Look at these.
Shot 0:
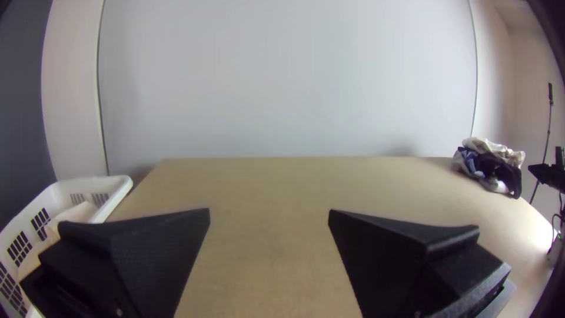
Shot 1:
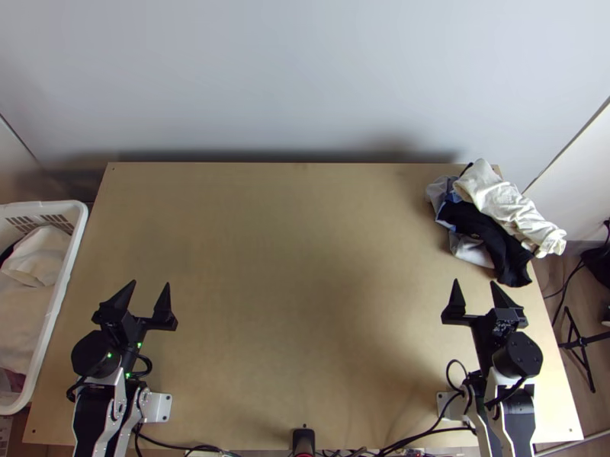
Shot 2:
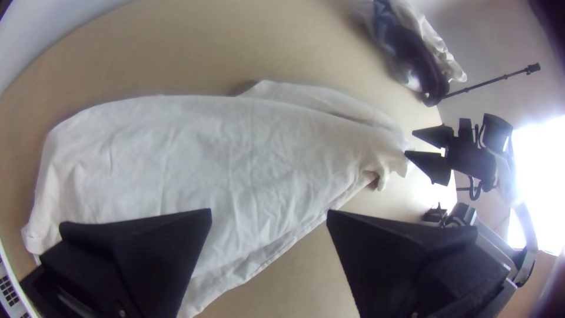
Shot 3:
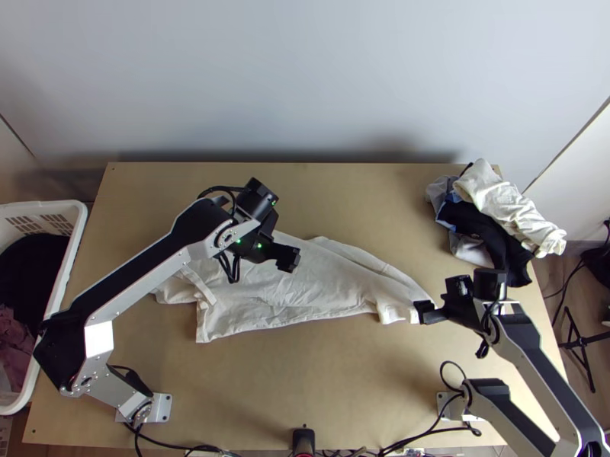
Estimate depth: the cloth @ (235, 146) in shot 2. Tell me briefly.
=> I'd say 235 millimeters.
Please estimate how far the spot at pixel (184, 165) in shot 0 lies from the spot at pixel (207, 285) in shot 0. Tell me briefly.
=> ~359 millimeters
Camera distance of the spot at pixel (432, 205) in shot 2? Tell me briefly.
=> About 407 millimeters.
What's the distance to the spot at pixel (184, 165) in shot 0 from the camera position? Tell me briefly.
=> 491 millimeters or so.
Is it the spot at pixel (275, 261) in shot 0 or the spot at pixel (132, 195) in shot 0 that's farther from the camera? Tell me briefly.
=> Probably the spot at pixel (132, 195) in shot 0.
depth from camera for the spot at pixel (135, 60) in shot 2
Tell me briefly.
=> 228 millimeters from the camera.
